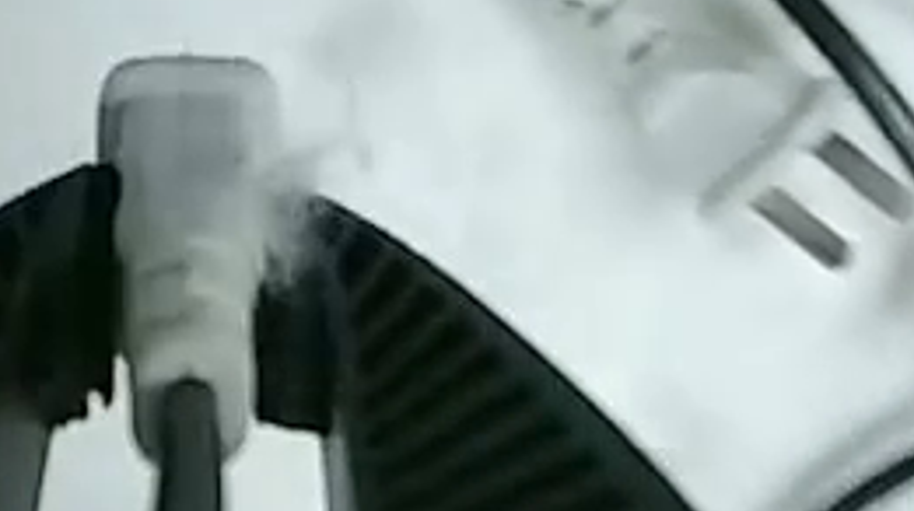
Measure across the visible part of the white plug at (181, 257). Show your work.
True size ≈ 1.4 cm
Endpoints: (121, 264), (292, 245)
Size in pixels = sqrt((292 - 121)^2 + (264 - 245)^2) = 172 px
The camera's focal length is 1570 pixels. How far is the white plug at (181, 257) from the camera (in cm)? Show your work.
Distance = focal length * true size / size in pixels = 1570 * 1.4 / 172 = 12.8 cm
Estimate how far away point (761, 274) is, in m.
0.22
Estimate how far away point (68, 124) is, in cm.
21.8
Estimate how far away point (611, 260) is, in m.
0.22
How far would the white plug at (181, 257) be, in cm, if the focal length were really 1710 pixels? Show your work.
Distance = focal length * true size / size in pixels = 1710 * 1.4 / 172 = 13.9 cm
